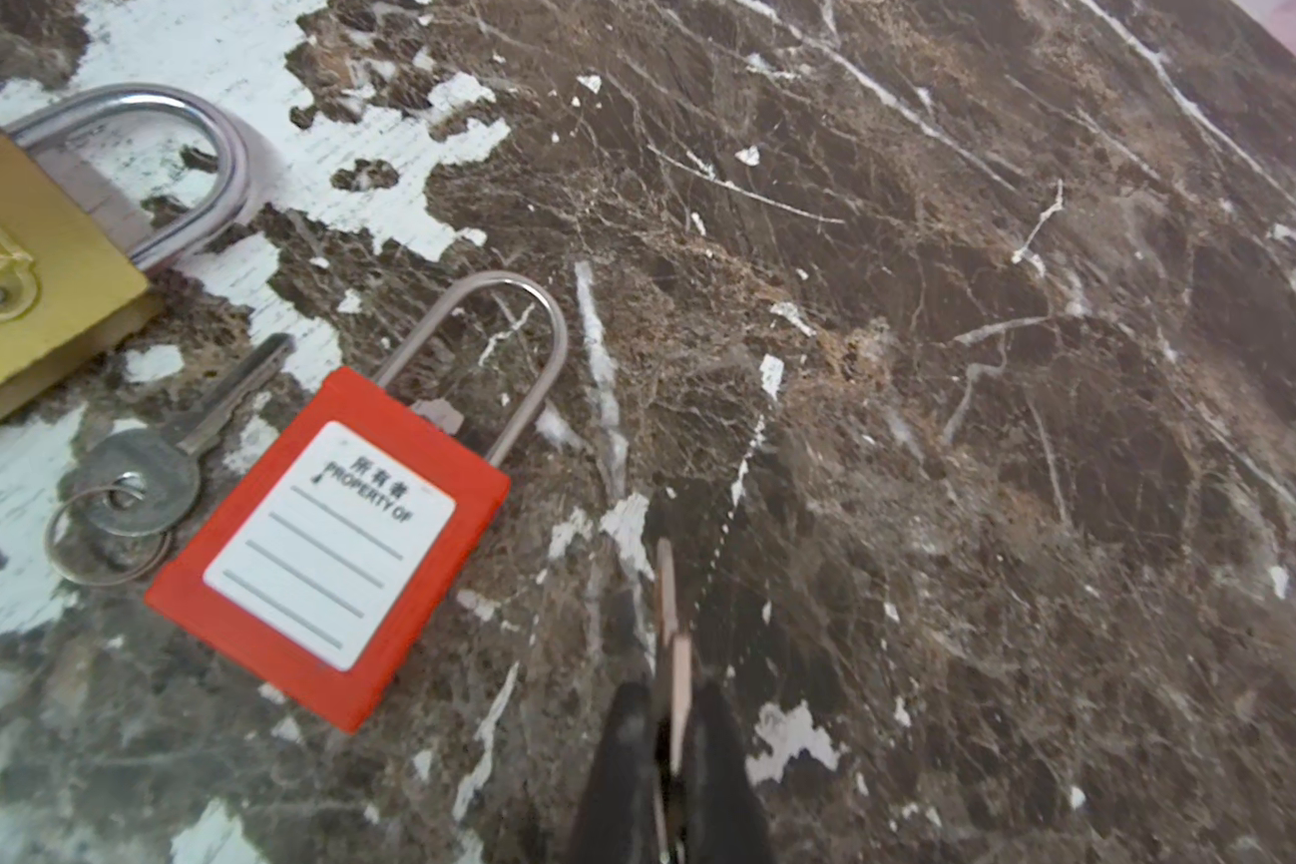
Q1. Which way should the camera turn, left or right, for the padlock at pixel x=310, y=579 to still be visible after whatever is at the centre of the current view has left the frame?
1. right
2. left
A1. 2. left

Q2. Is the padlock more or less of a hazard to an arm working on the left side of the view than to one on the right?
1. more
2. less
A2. 1. more

